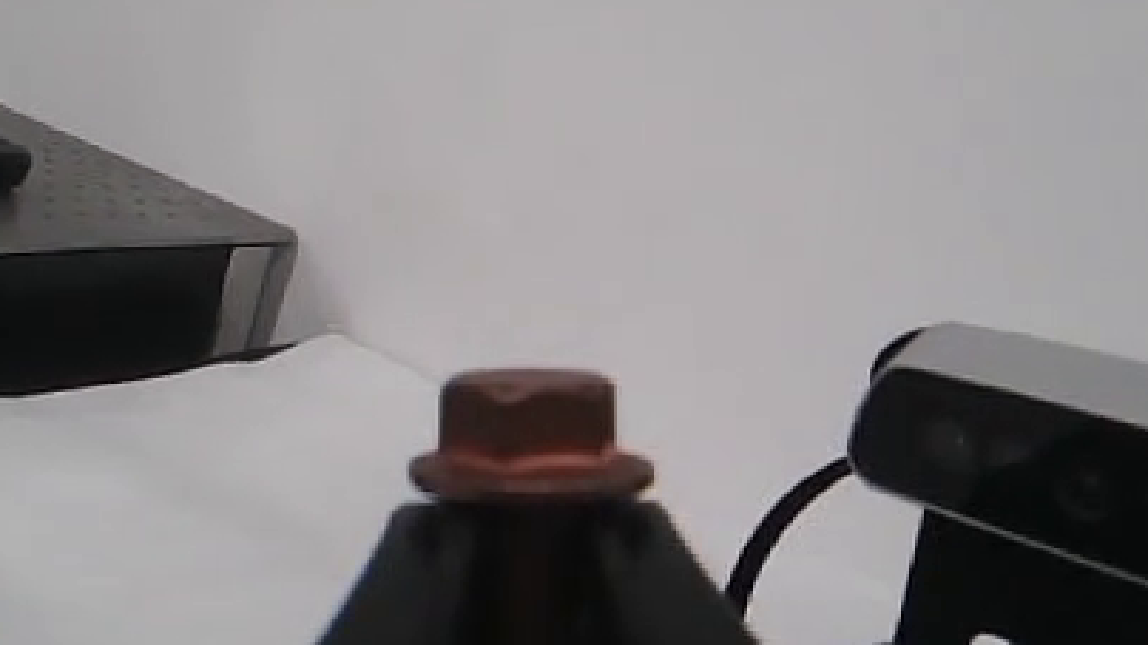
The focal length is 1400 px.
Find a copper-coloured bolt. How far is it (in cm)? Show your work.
Location: (524, 436)
Opposite edges: (531, 370), (531, 498)
Apparent size = 498 - 370 = 128 px
True size ~ 1.0 cm
Depth = focal length * true size / apparent size = 1400 * 1.0 / 128 = 10.9 cm
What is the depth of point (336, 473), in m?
0.670
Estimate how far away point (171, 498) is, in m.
0.587
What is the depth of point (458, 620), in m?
0.095
